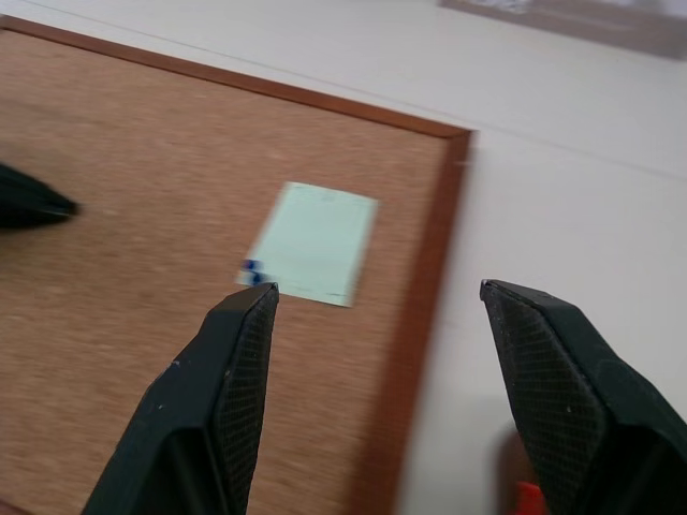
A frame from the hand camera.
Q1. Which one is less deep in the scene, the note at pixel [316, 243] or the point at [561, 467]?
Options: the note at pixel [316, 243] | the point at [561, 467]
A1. the point at [561, 467]

